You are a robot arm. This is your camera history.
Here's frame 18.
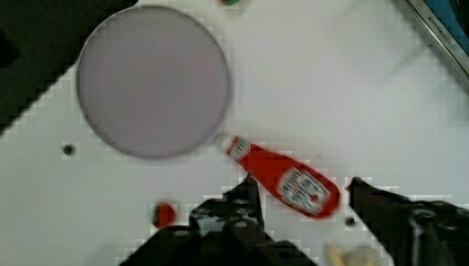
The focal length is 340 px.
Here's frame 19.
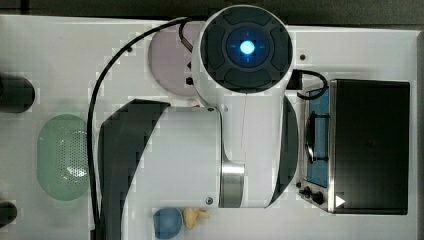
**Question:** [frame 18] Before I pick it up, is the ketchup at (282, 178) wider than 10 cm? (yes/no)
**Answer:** no

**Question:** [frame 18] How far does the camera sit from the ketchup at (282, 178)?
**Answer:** 49.7 cm

